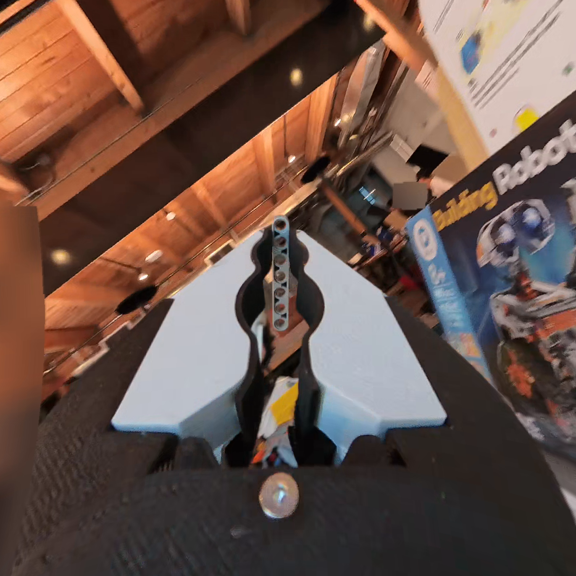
### which of the spot at (167, 323) and the spot at (501, 31) does the camera see from farther away
A. the spot at (167, 323)
B. the spot at (501, 31)
B

### Is the distance from the camera to the spot at (34, 40) smaller than the distance from the camera to the spot at (278, 101)?
A. Yes
B. No
A

### If you measured straight from the spot at (501, 31) to the spot at (167, 323) with a ruler, what would you get?
A. 0.6 ft
B. 0.3 ft
C. 1.2 ft
C

### How far into the scene is the spot at (382, 353), counting from the camera?
A. 1.3 ft
B. 0.6 ft
C. 0.3 ft
D. 0.1 ft
C

